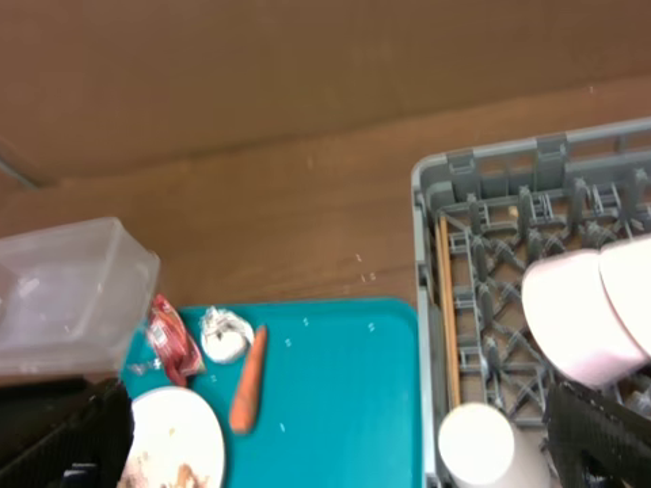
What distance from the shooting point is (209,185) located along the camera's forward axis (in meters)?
0.779

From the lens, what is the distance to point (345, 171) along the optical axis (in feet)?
2.227

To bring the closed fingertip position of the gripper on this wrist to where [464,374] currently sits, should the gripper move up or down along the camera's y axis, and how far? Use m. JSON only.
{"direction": "down", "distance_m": 0.100}

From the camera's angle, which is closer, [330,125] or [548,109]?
[548,109]

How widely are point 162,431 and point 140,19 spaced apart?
549mm

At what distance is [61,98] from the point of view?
0.762 metres

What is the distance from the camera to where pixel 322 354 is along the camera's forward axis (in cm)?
52.6

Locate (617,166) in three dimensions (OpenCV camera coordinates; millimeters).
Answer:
(317, -85, 463)

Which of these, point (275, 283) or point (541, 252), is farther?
point (275, 283)

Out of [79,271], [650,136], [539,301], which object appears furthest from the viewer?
[79,271]

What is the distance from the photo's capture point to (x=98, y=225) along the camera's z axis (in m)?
0.654

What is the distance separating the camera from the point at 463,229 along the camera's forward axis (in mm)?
523

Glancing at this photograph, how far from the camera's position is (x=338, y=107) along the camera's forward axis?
2.293 ft

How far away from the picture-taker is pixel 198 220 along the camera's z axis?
2.423 ft

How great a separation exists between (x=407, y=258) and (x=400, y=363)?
137mm

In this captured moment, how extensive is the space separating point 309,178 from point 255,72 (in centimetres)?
17.8

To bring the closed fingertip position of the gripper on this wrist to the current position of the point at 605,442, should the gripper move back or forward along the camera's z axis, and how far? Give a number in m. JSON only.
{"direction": "back", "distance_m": 0.021}

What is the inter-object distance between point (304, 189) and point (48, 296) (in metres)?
0.482

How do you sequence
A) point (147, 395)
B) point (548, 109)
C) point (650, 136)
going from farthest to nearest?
point (548, 109) > point (147, 395) > point (650, 136)

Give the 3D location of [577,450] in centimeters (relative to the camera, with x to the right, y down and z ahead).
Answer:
(4.8, 4.0, 8.3)

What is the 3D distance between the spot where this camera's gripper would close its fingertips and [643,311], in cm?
33.2

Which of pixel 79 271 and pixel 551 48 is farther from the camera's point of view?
pixel 79 271

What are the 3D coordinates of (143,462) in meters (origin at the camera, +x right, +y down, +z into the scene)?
(-0.213, 0.257, 0.520)

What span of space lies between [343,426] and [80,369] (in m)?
0.411

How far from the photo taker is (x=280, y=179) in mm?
721

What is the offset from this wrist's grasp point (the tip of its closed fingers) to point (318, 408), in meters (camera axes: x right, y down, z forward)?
(-0.011, 0.150, 0.397)

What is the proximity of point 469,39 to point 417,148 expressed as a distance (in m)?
0.160
